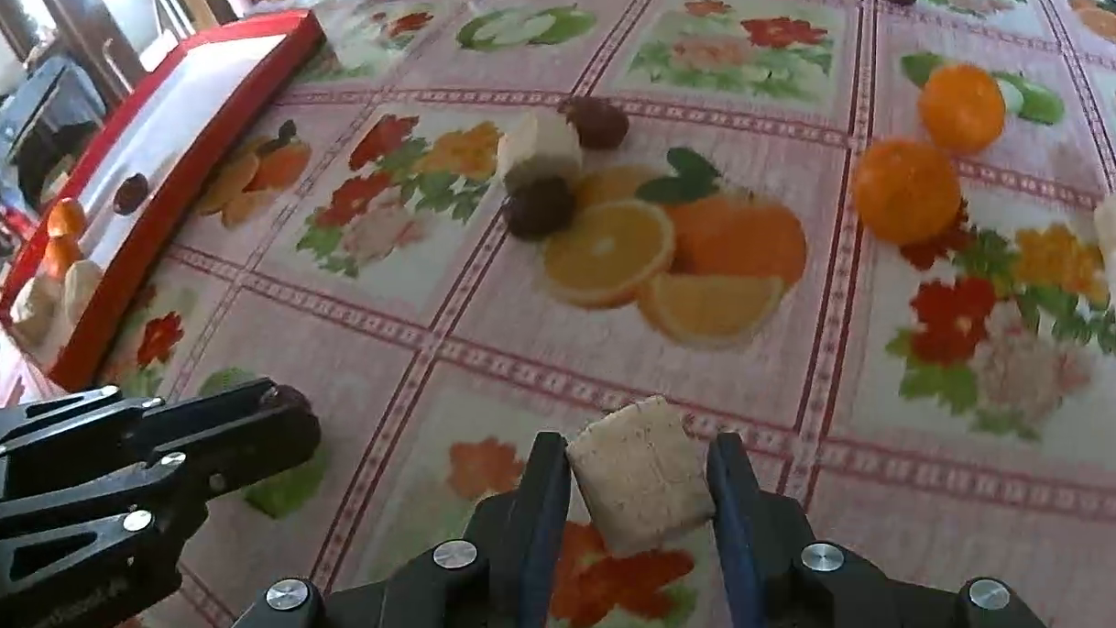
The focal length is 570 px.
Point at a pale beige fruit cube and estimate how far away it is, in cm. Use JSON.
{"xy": [641, 482], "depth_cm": 10.3}
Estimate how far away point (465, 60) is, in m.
0.272
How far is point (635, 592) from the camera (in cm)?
13.1
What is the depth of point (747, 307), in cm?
17.0
